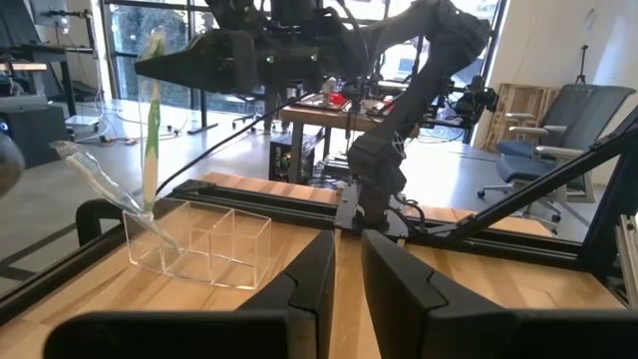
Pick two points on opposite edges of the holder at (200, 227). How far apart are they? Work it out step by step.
True size ≈ 20.2 cm
Edge pixels: (126, 229), (274, 256)
Apparent size = √((274 − 126)² + (256 − 229)²) = 150 px
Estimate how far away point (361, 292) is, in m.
0.425
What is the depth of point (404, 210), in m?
0.602
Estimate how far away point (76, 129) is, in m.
3.520
